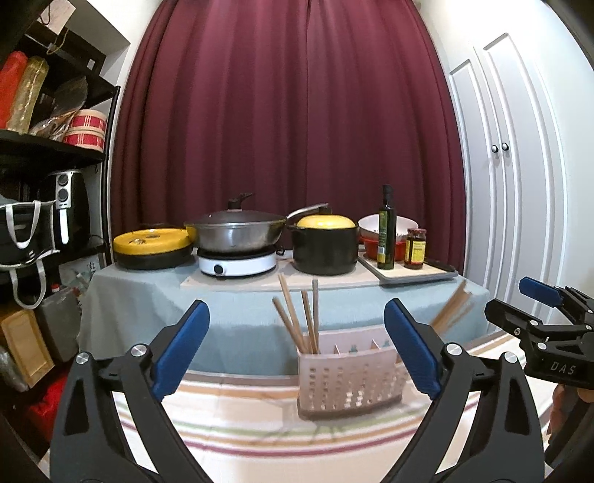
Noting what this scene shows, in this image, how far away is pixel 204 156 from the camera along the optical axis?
93.7 centimetres

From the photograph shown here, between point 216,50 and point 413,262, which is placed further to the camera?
point 216,50

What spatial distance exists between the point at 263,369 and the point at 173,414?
27.7 centimetres

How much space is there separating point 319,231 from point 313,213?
0.20m

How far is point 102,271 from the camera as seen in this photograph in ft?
1.71

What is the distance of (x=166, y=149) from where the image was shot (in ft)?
2.99

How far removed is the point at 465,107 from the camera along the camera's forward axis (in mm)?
809

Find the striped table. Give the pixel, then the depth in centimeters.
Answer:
[241,427], 26.3 centimeters

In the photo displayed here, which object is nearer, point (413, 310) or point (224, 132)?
point (413, 310)

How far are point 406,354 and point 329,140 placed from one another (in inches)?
39.58

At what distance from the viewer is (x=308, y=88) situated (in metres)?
0.89

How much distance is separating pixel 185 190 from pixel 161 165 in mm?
198

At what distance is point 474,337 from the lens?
525 mm

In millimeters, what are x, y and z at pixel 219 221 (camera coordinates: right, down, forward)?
(-206, -49, 581)

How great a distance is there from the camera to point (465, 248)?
3.200 feet

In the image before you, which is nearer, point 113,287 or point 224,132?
point 113,287

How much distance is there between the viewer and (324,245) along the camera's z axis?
65.8 cm

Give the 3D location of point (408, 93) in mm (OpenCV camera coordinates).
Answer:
(577, -761, 909)
